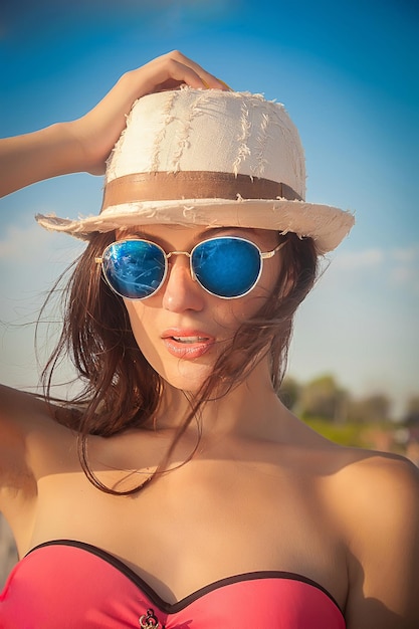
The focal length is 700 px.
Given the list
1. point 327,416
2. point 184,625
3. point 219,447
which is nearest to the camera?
point 184,625

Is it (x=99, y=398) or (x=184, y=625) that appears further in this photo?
(x=99, y=398)

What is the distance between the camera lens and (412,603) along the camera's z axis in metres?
1.72

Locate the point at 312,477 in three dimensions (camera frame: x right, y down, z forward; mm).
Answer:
(273, 431, 1852)

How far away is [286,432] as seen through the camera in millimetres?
1986

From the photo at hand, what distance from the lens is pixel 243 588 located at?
1589mm

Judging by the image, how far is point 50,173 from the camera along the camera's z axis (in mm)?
1906

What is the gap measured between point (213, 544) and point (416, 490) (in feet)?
1.77

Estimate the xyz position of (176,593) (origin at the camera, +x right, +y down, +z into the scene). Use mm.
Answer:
(-77, 650, 1635)

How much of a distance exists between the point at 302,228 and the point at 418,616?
1.01 meters

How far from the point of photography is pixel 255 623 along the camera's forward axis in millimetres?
1545

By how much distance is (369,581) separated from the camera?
67.3 inches

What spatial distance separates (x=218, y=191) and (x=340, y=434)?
34.6 metres

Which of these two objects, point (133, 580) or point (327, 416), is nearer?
point (133, 580)

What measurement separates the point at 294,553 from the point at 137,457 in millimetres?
507

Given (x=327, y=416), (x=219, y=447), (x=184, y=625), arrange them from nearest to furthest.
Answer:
(x=184, y=625) < (x=219, y=447) < (x=327, y=416)

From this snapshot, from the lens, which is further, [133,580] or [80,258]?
[80,258]

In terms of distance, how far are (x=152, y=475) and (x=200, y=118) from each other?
933mm

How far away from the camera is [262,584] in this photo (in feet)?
5.22

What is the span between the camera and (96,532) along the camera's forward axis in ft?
5.65

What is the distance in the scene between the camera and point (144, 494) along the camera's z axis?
71.6 inches

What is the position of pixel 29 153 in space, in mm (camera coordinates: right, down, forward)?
(-473, -424, 1842)

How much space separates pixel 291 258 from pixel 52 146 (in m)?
0.71
